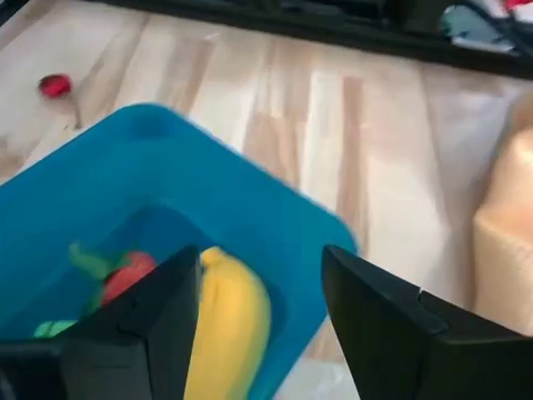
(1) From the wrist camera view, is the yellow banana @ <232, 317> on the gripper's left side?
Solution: yes
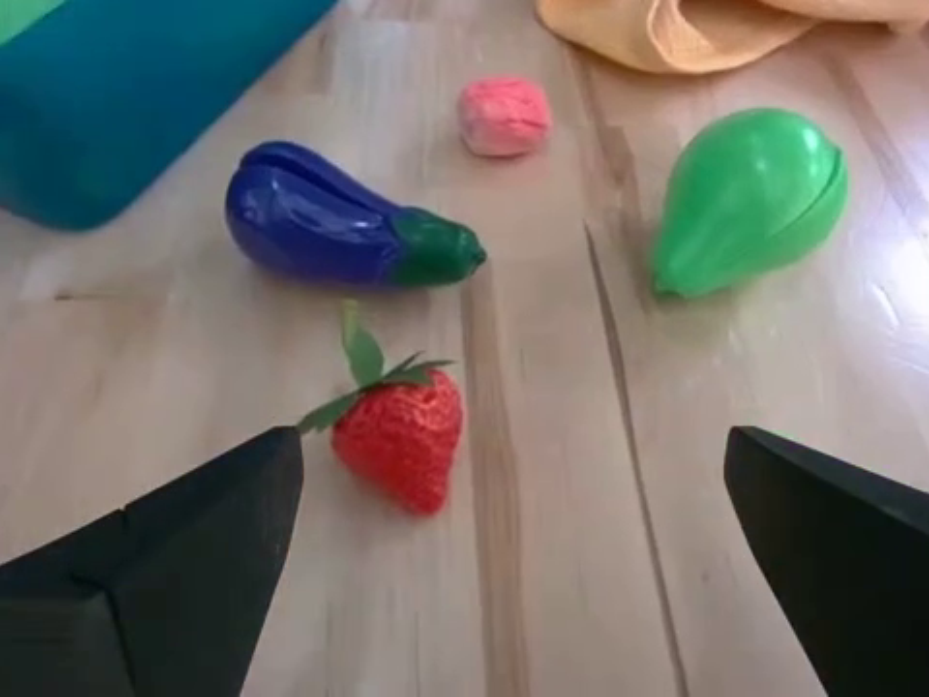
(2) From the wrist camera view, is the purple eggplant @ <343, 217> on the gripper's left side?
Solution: yes
